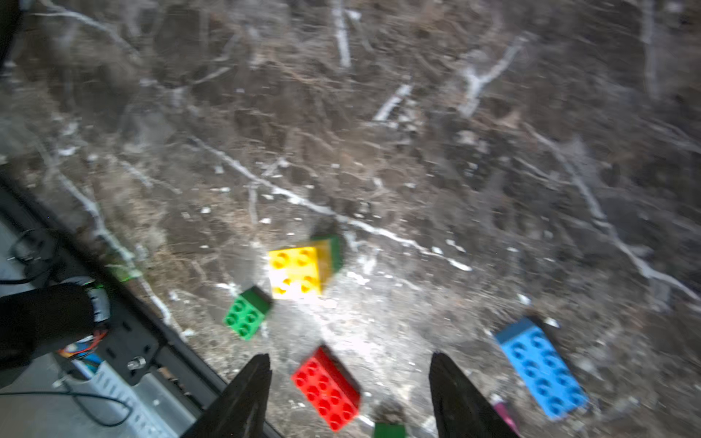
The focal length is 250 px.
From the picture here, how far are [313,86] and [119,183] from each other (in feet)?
0.801

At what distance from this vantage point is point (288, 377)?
0.840 ft

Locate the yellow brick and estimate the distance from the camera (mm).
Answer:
(296, 271), 187 mm

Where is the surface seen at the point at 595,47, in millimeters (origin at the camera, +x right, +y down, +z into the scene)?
(193, -129, 192)

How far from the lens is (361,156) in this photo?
0.229m

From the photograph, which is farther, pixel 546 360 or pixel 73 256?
pixel 73 256

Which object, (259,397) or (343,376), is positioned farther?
(343,376)

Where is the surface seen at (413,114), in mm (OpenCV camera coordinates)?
(59, -91, 218)

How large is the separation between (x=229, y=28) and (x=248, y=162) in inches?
4.91

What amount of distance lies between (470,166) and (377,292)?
0.439 ft

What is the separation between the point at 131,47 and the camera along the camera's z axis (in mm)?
266

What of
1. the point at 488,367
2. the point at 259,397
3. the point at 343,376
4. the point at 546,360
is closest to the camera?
the point at 259,397

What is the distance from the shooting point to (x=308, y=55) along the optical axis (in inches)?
9.14

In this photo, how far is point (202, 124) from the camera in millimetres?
256

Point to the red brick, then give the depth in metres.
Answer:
[326,386], 0.230 metres

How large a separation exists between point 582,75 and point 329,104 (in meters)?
0.205

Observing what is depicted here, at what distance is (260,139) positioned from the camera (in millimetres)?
245

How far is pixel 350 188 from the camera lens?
0.232 metres

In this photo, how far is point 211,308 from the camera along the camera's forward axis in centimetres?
26.7
